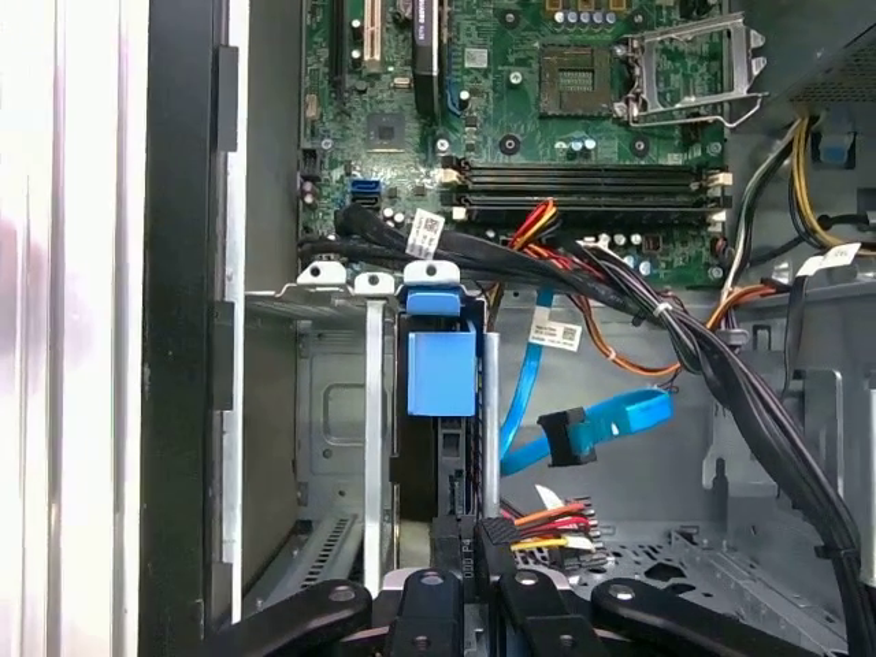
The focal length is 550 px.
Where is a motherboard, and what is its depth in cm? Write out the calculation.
Location: (467, 110)
Edges: (303, 143), (723, 143)
Size in the image = 723 − 303 = 420 px
Actual size ≈ 24.2 cm
Depth = focal length × actual size ÷ size in the image = 550 × 24.2 ÷ 420 = 31.7 cm
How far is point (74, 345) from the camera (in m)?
0.330
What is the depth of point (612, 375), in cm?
32.4
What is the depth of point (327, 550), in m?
0.255
